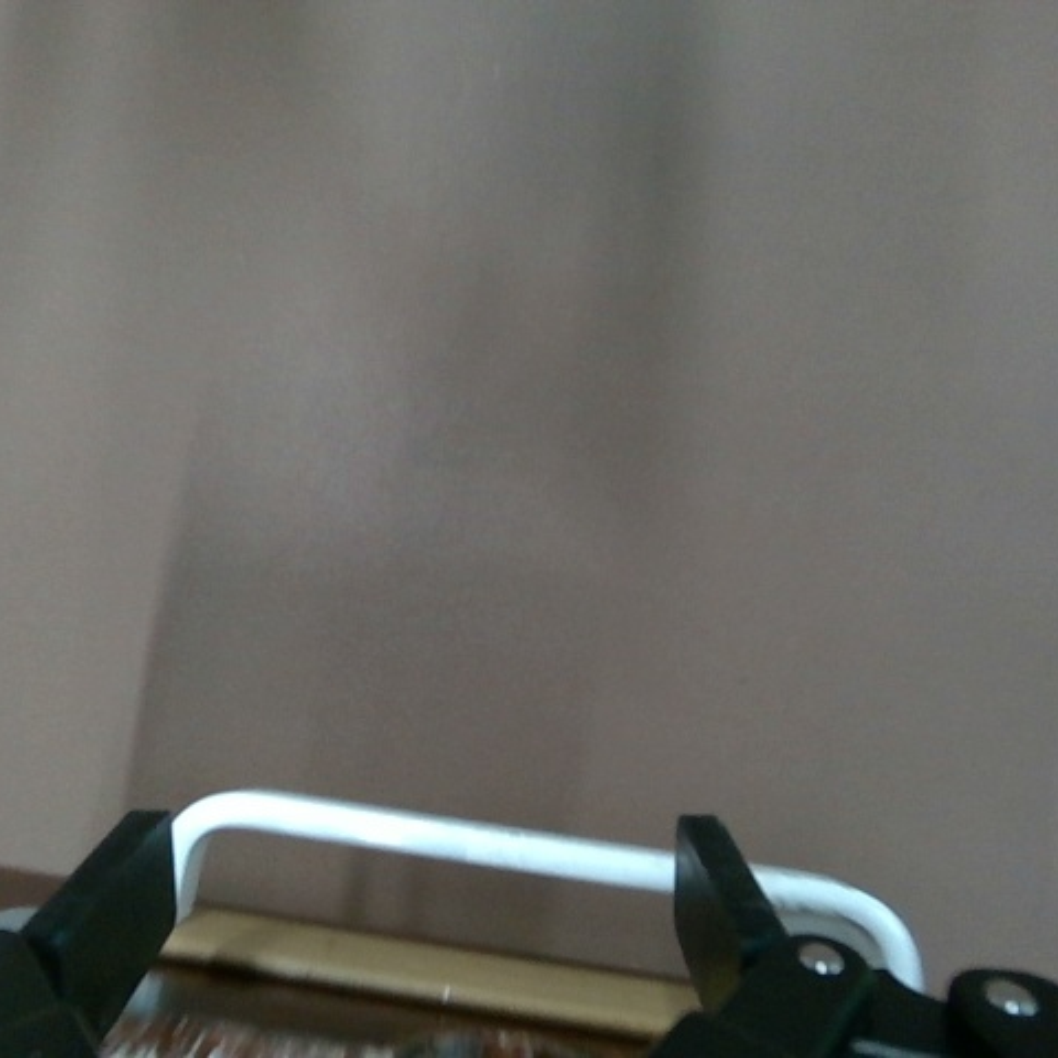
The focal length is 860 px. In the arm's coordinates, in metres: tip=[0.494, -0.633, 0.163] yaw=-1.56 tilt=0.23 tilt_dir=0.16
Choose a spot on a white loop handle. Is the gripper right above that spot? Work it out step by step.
White loop handle: pixel (494, 847)
Going straight down, the gripper lands at: (469, 762)
Offset right in the picture ≈ 0.011 m
Offset up in the picture ≈ -0.015 m
Picture right, in the arm's axes = (cos(yaw), sin(yaw)) = (cos(-1.56), sin(-1.56)) = (0.011, -1.000)
Picture up, in the arm's axes = (-sin(yaw), cos(yaw)) = (1.000, 0.011)
Move = offset right * picture right + offset up * picture up = 0.011 * (0.011, -1.000) + (-0.015) * (1.000, 0.011) = (-0.015, -0.011) m
Target = tip + move = (0.494, -0.633) + (-0.015, -0.011) = (0.479, -0.644) m
Distance to move = sqrt((-0.015)^2 + (-0.011)^2) = 0.019 m
Lined up (within 0.02 m)? 0.019 < 0.02, so yes
